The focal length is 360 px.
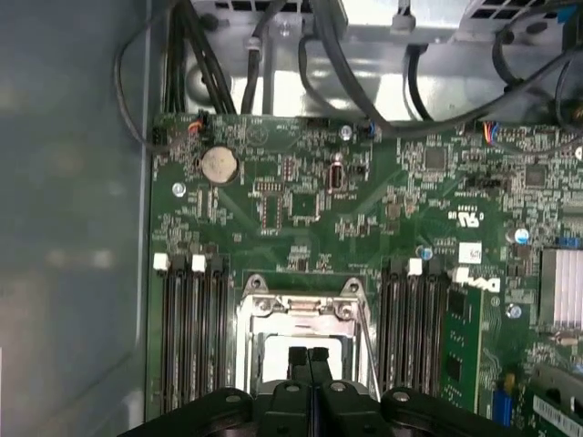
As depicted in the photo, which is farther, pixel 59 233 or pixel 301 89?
pixel 301 89

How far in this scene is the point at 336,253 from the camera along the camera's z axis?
207 mm

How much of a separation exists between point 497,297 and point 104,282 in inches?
8.25

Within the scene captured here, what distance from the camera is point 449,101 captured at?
0.716 ft

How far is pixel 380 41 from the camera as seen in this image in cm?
13.5

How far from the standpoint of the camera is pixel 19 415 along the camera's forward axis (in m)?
0.115

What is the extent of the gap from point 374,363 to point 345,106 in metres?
0.152

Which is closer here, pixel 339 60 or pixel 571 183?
pixel 339 60

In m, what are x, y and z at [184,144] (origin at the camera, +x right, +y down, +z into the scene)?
(-0.060, -0.045, 0.208)

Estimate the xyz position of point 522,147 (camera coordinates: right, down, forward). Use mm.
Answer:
(133, -43, 205)

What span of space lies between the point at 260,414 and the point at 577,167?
219 millimetres

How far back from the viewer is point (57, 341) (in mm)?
134

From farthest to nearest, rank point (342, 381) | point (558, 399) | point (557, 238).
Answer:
point (557, 238)
point (558, 399)
point (342, 381)

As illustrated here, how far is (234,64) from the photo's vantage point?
0.732 feet

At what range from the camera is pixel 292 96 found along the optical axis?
0.722ft

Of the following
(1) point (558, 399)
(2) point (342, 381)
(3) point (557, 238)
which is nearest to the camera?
(2) point (342, 381)

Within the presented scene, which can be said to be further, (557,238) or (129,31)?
(557,238)

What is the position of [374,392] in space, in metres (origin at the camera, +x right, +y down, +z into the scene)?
(0.048, 0.096, 0.203)

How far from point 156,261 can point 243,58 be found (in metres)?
0.133

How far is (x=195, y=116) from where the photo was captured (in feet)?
0.679

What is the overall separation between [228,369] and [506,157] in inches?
7.89

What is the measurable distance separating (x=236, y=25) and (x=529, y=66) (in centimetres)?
18.2

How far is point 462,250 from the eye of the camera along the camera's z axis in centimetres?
20.6
